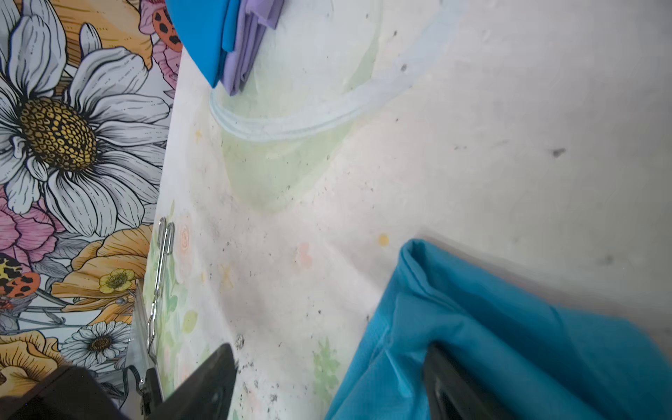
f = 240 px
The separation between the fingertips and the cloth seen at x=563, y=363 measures 7.5cm.
